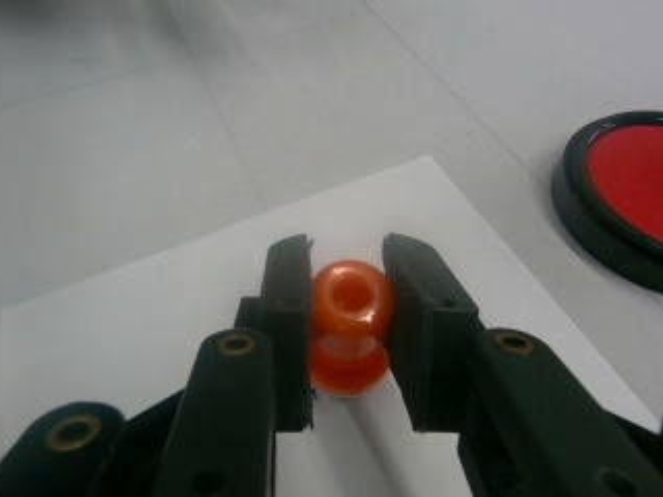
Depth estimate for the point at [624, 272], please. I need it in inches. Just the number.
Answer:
5.4
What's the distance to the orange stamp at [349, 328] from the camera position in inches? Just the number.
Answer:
3.4
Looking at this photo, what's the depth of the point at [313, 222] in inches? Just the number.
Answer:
5.8
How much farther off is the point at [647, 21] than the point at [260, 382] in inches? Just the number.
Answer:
6.2
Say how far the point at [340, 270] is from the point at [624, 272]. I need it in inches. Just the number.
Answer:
3.8
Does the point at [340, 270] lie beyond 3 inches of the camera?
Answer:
Yep.
